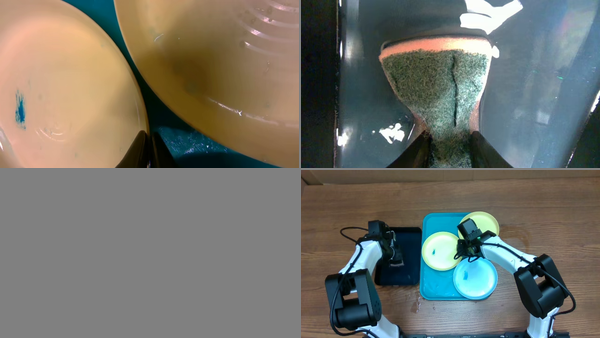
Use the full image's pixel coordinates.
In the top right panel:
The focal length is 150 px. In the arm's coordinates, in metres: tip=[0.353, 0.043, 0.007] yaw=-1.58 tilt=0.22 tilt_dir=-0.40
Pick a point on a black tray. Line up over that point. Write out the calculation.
Black tray: at (534, 94)
Going straight down, the gripper lands at: (449, 138)
Gap right in the picture ≈ 0.060 m
Gap up in the picture ≈ 0.025 m
Picture right, in the arm's axes = (cos(yaw), sin(yaw)) = (cos(-1.58), sin(-1.58)) = (-0.009, -1.000)
Picture up, in the arm's axes = (-sin(yaw), cos(yaw)) = (1.000, -0.009)
Move = gap right · picture right + gap up · picture up = 0.060 · (-0.009, -1.000) + 0.025 · (1.000, -0.009) = (0.024, -0.060) m
New position = tip + move = (0.353, 0.043) + (0.024, -0.060) = (0.377, -0.017) m
Distance to move = √(0.024² + (-0.060)²) = 0.065 m
Lined up before the move (within 0.02 m)? 0.065 ≥ 0.02, so no
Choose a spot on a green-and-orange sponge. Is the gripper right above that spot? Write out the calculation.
Green-and-orange sponge: at (436, 79)
Going straight down, the gripper lands at: (449, 138)
Gap right in the picture ≈ -0.007 m
Gap up in the picture ≈ 0.041 m
Picture right, in the arm's axes = (cos(yaw), sin(yaw)) = (cos(-1.58), sin(-1.58)) = (-0.009, -1.000)
Picture up, in the arm's axes = (-sin(yaw), cos(yaw)) = (1.000, -0.009)
Move = gap right · picture right + gap up · picture up = -0.007 · (-0.009, -1.000) + 0.041 · (1.000, -0.009) = (0.041, 0.007) m
New position = tip + move = (0.353, 0.043) + (0.041, 0.007) = (0.394, 0.050) m
Distance to move = √(0.041² + 0.007²) = 0.042 m
Lined up (within 0.02 m)? 0.042 ≥ 0.02, so no
